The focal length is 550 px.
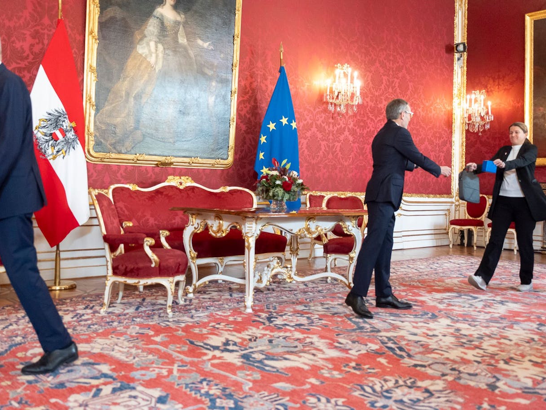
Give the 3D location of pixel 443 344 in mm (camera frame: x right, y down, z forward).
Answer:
(998, 816, 3246)

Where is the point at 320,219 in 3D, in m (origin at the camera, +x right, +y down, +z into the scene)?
(0.41, 0.13, 4.67)

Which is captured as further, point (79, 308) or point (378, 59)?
point (378, 59)

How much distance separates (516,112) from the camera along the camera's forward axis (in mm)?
9375

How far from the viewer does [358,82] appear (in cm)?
811

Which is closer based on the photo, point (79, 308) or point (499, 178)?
point (79, 308)

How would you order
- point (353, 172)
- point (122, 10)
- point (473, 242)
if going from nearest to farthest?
point (122, 10) < point (353, 172) < point (473, 242)

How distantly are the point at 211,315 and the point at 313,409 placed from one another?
71.3 inches

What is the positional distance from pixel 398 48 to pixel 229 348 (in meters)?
7.16

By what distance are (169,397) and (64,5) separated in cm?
446

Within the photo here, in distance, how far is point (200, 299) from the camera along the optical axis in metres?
4.50

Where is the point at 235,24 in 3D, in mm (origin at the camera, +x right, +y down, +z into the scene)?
(-453, -2173, 6594)

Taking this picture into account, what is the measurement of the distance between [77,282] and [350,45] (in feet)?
17.2

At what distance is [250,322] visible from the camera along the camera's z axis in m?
3.72

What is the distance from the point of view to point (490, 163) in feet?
16.0

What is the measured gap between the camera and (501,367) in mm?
2831

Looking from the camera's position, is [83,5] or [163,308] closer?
[163,308]

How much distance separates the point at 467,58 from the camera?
10.1m

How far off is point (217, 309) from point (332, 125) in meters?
4.46

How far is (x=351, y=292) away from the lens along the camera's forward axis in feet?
13.2

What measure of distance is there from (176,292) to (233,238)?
2.51 ft

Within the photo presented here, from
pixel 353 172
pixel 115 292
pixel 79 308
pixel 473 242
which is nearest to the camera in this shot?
pixel 79 308

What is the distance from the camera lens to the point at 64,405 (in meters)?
2.18
